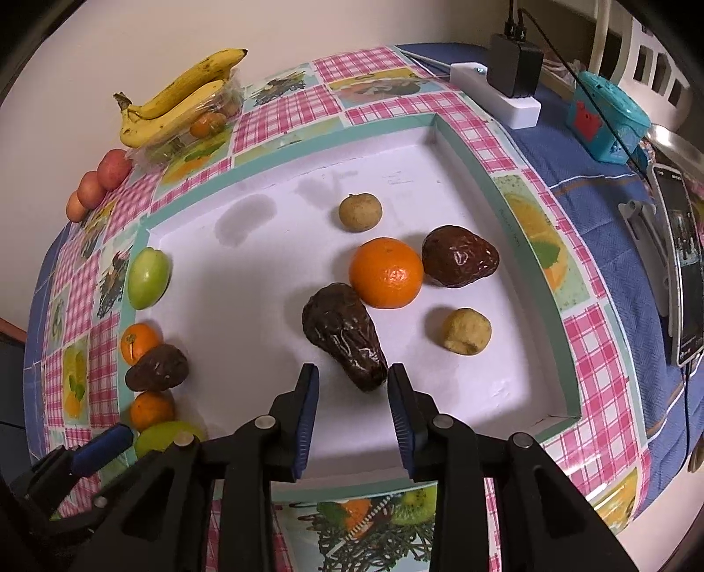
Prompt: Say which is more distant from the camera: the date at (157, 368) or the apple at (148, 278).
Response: apple

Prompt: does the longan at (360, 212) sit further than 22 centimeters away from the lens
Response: Nope.

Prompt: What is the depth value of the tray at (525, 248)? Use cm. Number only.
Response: 12.3

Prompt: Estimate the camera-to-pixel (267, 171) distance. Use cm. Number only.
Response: 19.4

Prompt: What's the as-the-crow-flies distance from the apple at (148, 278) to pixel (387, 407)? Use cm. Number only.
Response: 19.5

